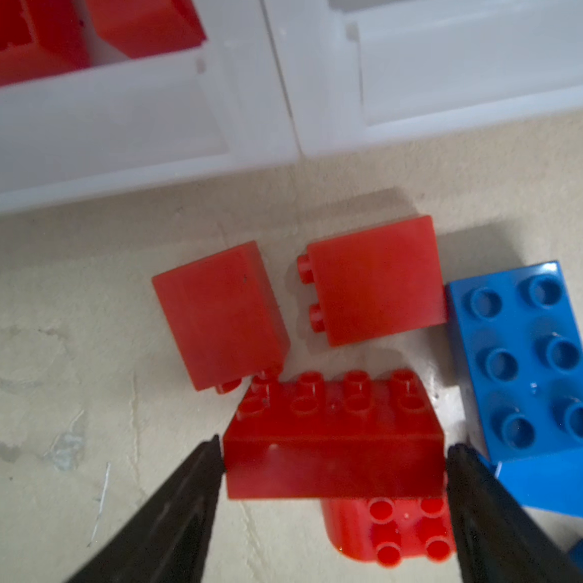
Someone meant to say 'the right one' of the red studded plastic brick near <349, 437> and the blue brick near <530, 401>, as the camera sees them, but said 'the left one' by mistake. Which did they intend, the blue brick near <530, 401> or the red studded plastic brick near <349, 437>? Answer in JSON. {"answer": "the blue brick"}
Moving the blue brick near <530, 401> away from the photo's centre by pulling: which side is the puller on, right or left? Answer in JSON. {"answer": "right"}
